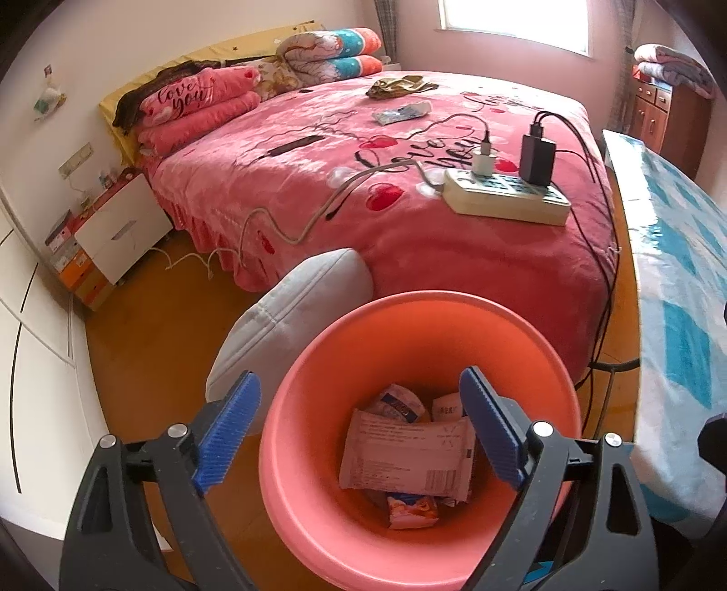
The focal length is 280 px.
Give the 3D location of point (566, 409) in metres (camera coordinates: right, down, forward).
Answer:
(0.142, 0.077, 0.140)

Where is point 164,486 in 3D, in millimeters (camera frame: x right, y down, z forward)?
(-48, 47, 44)

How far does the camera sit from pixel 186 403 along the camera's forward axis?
69.8 centimetres

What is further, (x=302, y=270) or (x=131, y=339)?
(x=131, y=339)

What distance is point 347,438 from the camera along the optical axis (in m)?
0.276

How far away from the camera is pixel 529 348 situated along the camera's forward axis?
7.05 inches

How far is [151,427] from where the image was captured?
2.131 ft

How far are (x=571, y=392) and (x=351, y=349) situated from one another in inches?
6.77

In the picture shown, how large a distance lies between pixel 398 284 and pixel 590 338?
24.6 centimetres

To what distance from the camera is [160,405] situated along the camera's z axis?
700mm

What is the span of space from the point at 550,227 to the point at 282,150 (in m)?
0.572

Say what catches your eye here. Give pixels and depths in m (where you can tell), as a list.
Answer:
- flat white wrapper (409,454): 0.249 m
- grey cushion (295,313): 0.280 m
- salmon-pink trash bin (409,332): 0.234 m
- pink bed (386,182): 0.373 m
- white nightstand (118,232)

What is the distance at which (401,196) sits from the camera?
33.9cm

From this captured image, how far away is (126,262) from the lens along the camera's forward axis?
43.53 inches

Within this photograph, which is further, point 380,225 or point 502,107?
point 502,107

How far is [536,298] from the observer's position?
9.69 inches

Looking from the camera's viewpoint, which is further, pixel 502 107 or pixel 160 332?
pixel 160 332

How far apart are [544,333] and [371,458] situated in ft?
0.737
